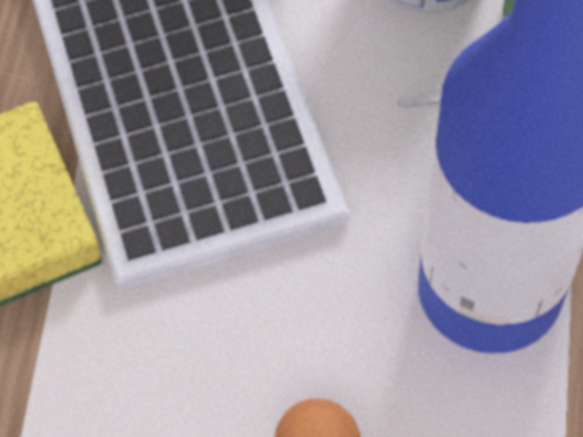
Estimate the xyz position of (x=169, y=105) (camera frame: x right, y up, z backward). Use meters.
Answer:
(-0.068, 0.063, -0.815)

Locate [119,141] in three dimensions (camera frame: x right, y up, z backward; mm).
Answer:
(-95, 42, -805)

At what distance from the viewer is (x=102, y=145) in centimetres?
80.5

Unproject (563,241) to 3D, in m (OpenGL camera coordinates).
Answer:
(0.119, -0.010, -0.655)

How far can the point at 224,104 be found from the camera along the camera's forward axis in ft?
2.679

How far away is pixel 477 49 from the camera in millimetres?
595

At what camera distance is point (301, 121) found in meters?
0.812

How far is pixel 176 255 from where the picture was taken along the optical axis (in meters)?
0.777

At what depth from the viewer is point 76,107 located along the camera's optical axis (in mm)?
820

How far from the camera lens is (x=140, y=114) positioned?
81.3 centimetres

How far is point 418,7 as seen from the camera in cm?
85.1

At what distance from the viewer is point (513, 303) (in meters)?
0.705
